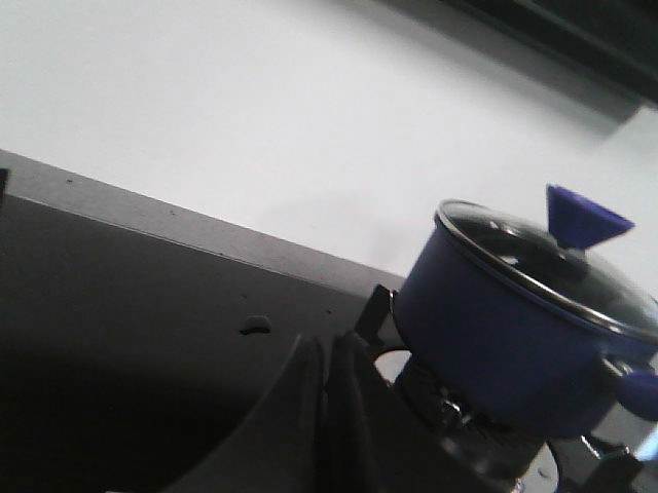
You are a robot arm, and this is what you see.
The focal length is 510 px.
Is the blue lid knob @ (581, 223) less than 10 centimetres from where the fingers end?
no
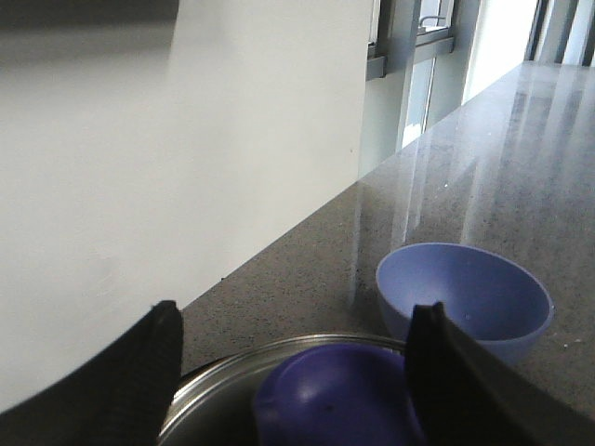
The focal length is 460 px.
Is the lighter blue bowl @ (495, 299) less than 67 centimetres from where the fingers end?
yes
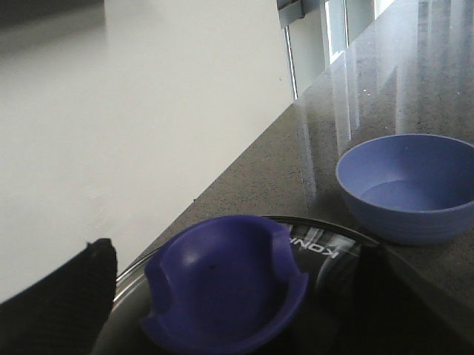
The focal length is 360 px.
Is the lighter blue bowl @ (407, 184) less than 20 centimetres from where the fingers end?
no
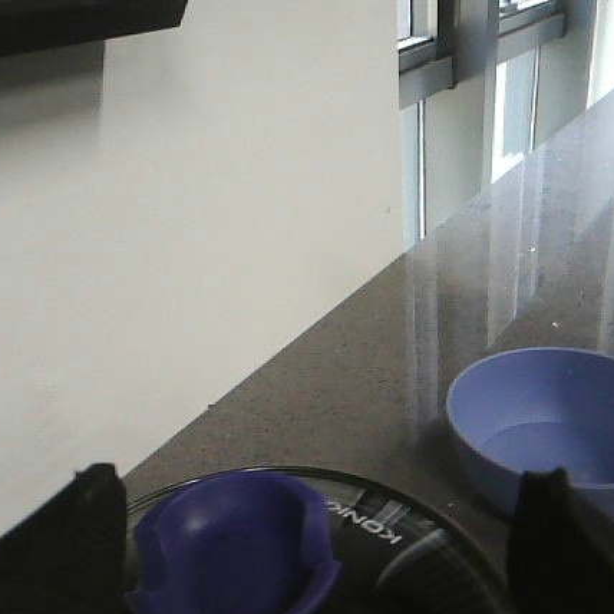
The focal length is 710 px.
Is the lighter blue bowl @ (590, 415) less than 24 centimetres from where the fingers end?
no
